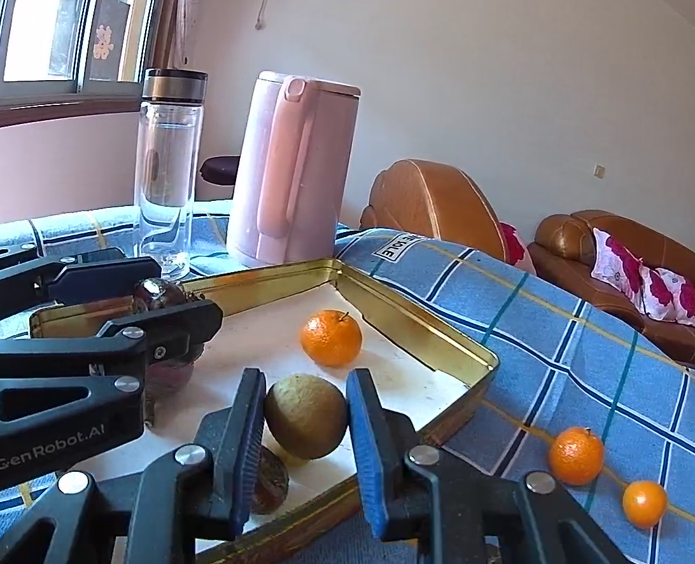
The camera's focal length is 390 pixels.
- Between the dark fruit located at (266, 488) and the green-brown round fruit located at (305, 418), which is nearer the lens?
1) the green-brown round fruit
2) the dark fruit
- 1
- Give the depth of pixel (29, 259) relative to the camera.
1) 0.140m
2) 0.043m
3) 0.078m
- 1
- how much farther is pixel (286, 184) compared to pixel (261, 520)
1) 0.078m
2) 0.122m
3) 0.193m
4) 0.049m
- 3
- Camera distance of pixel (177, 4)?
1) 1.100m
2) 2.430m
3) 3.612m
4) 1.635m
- 4
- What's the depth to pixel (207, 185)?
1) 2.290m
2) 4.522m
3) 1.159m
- 1
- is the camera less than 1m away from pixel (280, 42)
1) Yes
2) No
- 2
